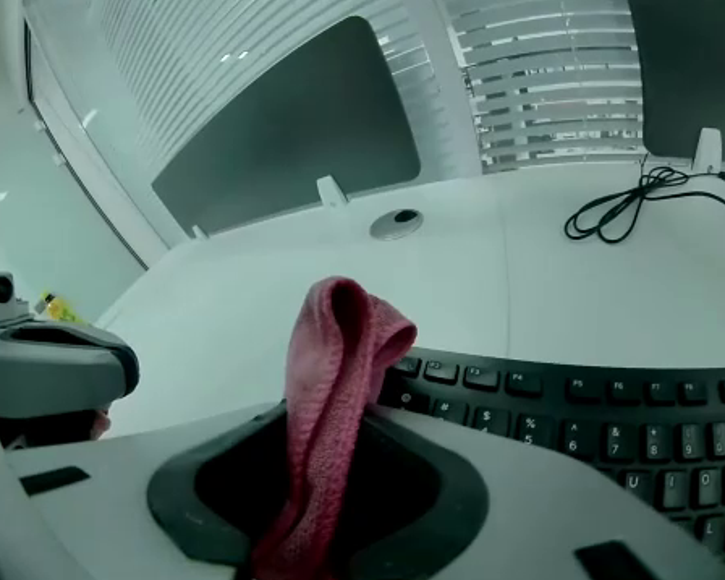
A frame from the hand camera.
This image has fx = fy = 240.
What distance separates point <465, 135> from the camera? 11.6 inches
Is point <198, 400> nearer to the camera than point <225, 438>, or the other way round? point <225, 438>
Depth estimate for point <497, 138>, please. 11.4 inches
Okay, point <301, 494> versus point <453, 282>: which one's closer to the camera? point <301, 494>
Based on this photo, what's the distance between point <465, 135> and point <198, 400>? 17.7 inches
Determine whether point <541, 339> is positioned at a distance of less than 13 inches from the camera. yes
